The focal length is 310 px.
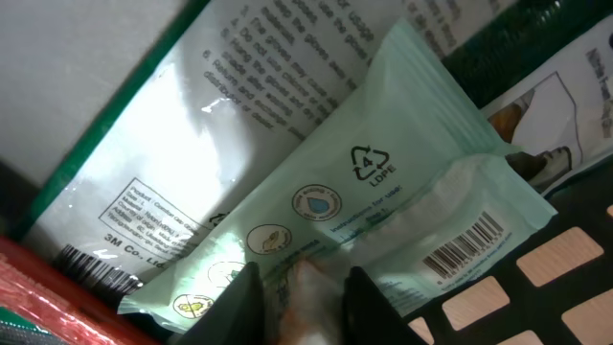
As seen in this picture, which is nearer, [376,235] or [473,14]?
[473,14]

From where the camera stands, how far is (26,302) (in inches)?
4.08

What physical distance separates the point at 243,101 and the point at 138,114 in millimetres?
29

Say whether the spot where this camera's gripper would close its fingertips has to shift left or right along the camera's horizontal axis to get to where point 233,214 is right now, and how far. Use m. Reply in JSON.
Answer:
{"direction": "left", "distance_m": 0.022}

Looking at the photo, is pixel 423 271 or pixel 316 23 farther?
pixel 423 271

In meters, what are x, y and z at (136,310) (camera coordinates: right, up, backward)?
(-0.064, -0.051, -0.113)

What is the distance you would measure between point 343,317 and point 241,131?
5.7 centimetres

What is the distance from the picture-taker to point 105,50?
0.251 feet

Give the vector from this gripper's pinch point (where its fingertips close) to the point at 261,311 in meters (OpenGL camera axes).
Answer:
(-0.011, -0.001, 0.018)

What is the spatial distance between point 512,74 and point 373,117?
0.136ft

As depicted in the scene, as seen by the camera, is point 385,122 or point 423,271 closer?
point 385,122

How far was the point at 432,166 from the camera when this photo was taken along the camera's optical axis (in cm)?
8.5

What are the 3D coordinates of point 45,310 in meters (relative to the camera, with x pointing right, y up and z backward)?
(-0.091, -0.047, -0.106)

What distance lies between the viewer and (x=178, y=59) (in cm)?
7.6

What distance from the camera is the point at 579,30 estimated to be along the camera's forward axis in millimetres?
77

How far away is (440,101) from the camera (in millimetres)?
77

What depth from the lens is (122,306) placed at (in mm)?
114

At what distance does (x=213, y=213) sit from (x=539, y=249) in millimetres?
124

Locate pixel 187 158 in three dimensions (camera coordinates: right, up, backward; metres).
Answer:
(-0.035, 0.004, -0.090)

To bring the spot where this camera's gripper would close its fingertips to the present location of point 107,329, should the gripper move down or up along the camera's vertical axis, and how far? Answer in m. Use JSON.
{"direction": "down", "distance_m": 0.025}

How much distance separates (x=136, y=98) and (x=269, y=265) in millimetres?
62

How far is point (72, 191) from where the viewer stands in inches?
3.75

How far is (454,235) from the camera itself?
3.64 inches

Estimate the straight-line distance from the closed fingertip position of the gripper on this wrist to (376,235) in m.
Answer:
0.026

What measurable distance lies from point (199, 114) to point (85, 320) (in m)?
0.090
